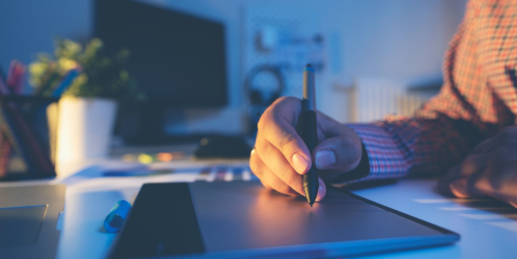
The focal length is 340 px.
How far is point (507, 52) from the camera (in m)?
0.408
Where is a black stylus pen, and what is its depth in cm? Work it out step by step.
Pixel: (310, 132)
Endpoints: (308, 64), (311, 205)
Size in the image = √((311 − 308)² + (205 − 64)²) = 141 px
Physical size ≈ 13.9 cm
Depth = focal length × physical size / size in the image = 340 × 13.9 / 141 = 33.5 cm
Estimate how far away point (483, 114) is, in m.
0.471
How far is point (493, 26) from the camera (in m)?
0.430
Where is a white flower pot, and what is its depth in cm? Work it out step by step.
Pixel: (84, 128)
Endpoints: (65, 162), (101, 98)
Size in the image = √((101 − 65)² + (162 − 98)²) = 73 px
Physical size ≈ 14.0 cm
Depth = focal length × physical size / size in the image = 340 × 14.0 / 73 = 65.2 cm
